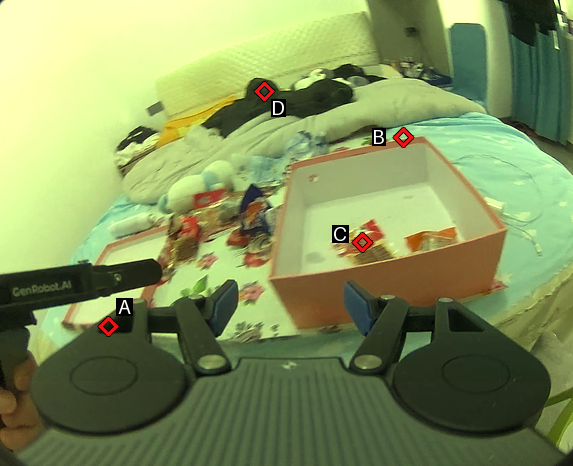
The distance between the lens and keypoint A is 6 cm.
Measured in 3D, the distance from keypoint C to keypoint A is 46 cm.
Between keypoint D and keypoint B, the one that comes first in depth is keypoint B.
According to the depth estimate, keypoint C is 48 cm from the camera.
